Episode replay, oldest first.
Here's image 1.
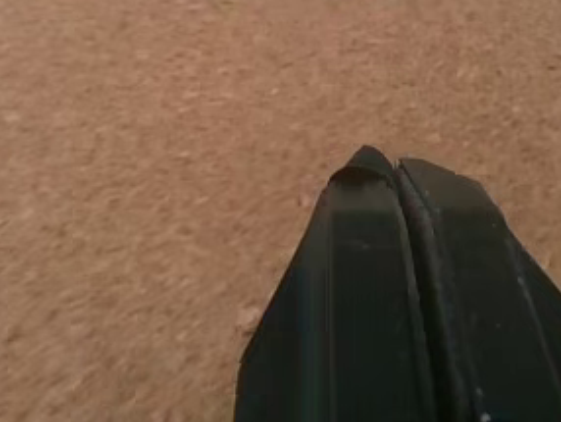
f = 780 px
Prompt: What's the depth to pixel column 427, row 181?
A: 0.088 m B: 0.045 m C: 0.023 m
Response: A

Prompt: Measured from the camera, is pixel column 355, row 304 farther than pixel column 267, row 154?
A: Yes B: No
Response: B

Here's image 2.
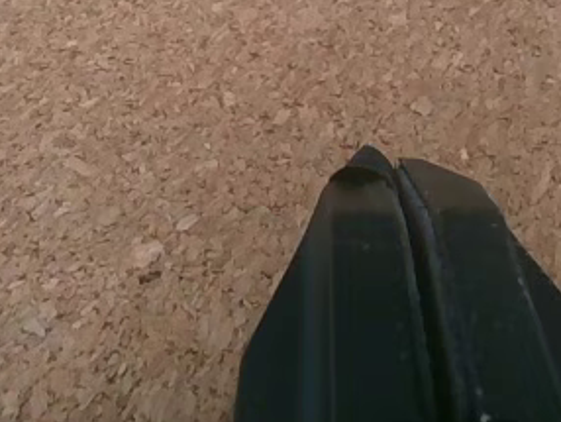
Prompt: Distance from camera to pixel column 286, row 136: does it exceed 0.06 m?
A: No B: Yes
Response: B

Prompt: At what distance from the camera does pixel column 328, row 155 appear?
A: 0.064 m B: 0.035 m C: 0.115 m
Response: C

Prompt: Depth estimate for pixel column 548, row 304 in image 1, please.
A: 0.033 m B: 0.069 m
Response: B

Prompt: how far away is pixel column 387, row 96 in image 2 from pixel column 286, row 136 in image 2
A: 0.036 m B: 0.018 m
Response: B

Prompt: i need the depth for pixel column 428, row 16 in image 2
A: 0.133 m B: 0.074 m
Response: A

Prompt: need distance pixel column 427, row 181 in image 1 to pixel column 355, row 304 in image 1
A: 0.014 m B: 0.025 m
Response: B

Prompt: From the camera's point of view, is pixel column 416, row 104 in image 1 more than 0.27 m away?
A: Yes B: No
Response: B

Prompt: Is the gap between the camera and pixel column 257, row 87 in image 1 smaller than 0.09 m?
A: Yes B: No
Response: B

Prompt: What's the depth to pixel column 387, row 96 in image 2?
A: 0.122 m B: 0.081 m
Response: A

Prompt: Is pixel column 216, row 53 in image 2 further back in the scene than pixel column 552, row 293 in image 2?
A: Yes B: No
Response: A

